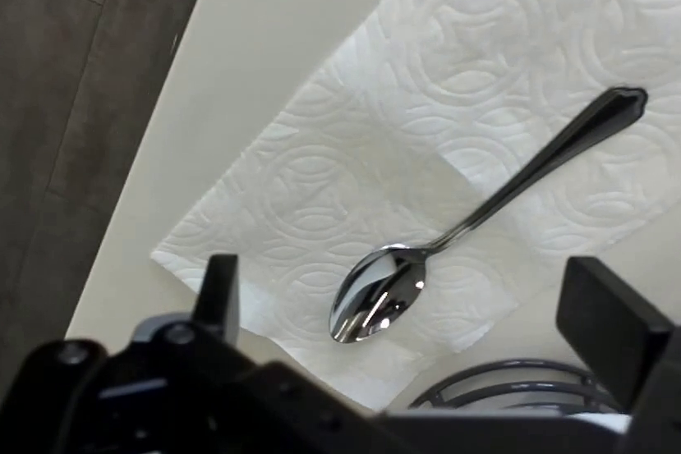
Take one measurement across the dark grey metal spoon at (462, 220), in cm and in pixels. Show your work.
Physical size ≈ 18.9 cm
Edges: (330, 330), (624, 87)
Size in the image = sqrt((624 - 330)^2 + (330 - 87)^2) = 381 px
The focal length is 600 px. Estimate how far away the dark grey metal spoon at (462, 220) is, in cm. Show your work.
Distance from the camera = focal length * physical size / size in the image = 600 * 18.9 / 381 = 29.8 cm
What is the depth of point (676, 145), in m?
0.28
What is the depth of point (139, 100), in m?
1.22
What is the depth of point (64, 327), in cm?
157.0
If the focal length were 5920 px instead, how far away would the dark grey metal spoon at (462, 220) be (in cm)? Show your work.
Distance from the camera = focal length * physical size / size in the image = 5920 * 18.9 / 381 = 293.7 cm
